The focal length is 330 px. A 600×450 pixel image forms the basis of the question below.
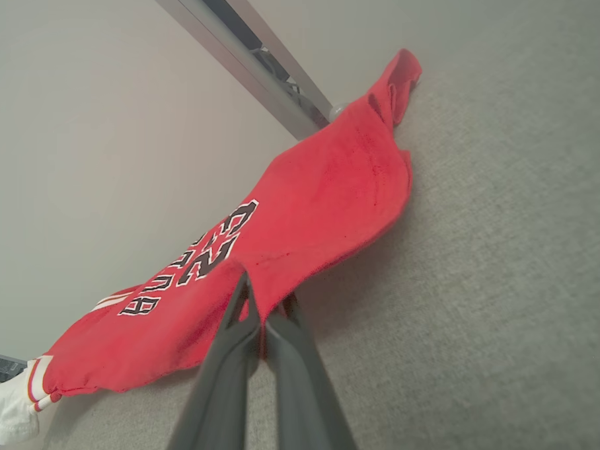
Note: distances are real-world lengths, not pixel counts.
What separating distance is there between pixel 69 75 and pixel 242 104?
0.726 ft

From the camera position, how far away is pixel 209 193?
538 millimetres

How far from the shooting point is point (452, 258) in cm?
16.5

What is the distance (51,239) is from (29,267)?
0.111m

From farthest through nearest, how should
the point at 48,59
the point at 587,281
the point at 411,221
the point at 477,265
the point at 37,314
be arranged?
1. the point at 37,314
2. the point at 48,59
3. the point at 411,221
4. the point at 477,265
5. the point at 587,281

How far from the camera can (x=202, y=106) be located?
17.11 inches

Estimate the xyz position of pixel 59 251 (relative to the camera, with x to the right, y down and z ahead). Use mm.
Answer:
(-461, 52, 576)

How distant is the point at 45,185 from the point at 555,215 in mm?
610

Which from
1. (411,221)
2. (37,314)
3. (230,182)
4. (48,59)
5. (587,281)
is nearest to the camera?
(587,281)

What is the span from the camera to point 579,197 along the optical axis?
0.147 meters

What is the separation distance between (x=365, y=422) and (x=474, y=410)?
4.3cm

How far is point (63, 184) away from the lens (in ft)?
1.576

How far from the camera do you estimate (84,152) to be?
1.476 ft

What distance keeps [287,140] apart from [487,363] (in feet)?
1.368

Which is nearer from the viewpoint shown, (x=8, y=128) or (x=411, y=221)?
(x=411, y=221)

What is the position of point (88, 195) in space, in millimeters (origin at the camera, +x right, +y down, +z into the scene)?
(-349, -48, 502)

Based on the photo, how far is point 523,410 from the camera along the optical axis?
0.116m

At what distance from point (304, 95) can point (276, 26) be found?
0.317 ft

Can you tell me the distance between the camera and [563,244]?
0.460 ft

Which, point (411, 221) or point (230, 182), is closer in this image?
point (411, 221)

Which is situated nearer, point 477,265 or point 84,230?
point 477,265

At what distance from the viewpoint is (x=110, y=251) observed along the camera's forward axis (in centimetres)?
59.7

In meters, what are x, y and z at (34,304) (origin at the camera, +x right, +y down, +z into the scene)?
(-0.598, 0.181, 0.666)
